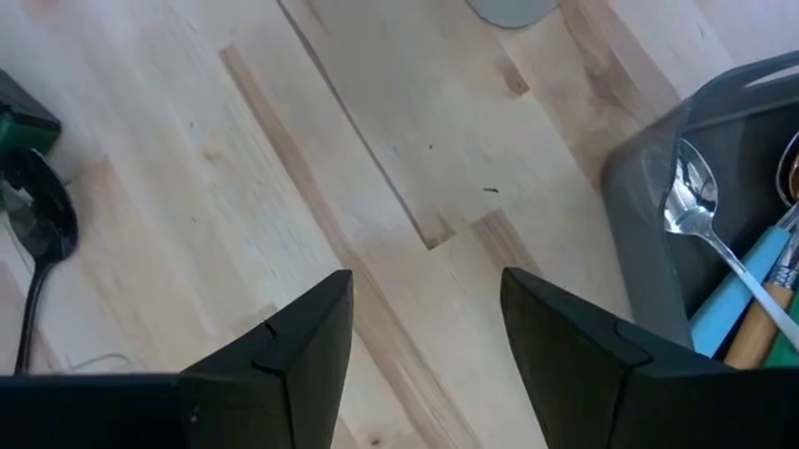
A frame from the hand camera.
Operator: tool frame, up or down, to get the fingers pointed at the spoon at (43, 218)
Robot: Down.
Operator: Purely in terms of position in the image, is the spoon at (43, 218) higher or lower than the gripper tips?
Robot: Higher.
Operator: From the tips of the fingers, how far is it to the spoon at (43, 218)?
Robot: 23.5 cm.
